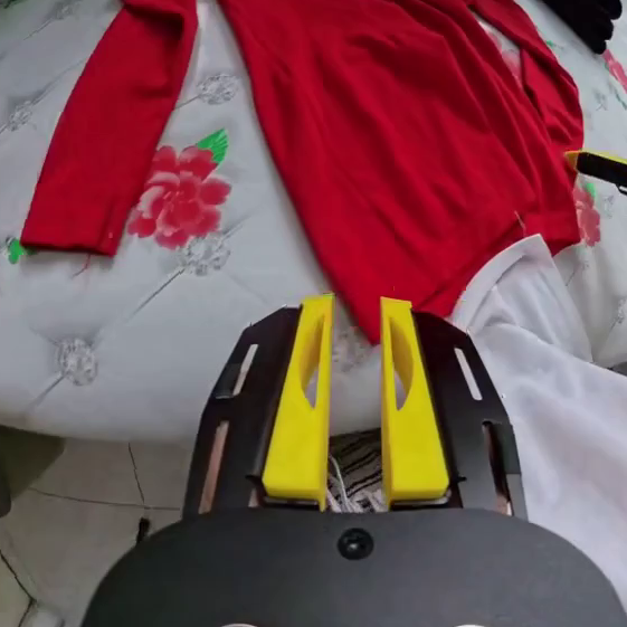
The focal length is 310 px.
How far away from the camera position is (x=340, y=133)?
20.5 centimetres

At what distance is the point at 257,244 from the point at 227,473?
156mm

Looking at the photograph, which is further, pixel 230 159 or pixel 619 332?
pixel 619 332

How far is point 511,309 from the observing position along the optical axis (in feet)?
0.744

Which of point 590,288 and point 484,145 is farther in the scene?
point 590,288

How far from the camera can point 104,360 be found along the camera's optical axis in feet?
0.589

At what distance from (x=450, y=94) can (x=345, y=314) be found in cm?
21.3

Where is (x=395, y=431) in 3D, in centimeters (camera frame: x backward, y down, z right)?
(-7.2, 2.9, 1.9)

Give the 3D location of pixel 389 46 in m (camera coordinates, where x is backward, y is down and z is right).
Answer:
(-0.210, -0.233, 0.058)

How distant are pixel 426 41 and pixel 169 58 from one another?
0.755 feet

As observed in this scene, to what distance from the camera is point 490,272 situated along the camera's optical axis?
222 millimetres

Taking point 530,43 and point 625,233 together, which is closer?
point 530,43

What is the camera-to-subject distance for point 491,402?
74 millimetres

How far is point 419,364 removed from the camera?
8.7 cm

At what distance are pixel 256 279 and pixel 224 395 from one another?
122 millimetres

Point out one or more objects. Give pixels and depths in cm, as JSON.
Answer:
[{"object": "quilted floral mattress", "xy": [158, 313], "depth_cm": 18.6}, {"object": "red long-sleeved garment", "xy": [359, 89], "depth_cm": 20.5}]

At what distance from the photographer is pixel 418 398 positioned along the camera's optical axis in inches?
3.08

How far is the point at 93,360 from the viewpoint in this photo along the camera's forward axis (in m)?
0.178
